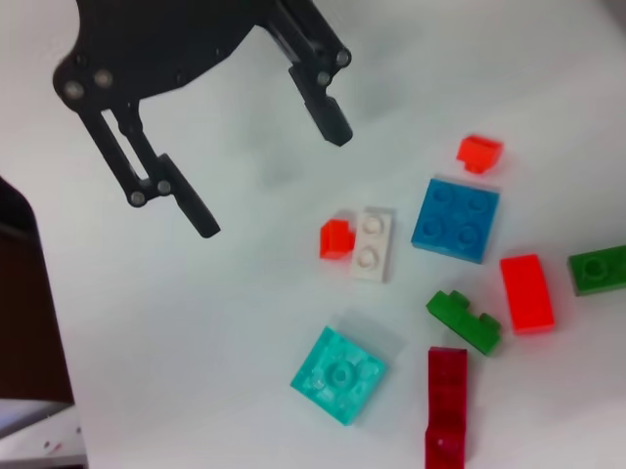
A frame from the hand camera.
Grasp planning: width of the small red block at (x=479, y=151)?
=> 17 mm
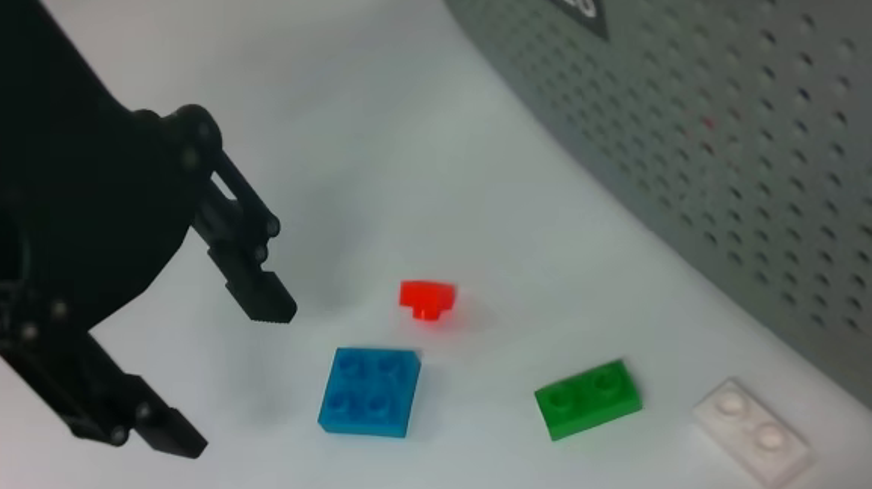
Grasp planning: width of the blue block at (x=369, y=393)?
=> 32 mm
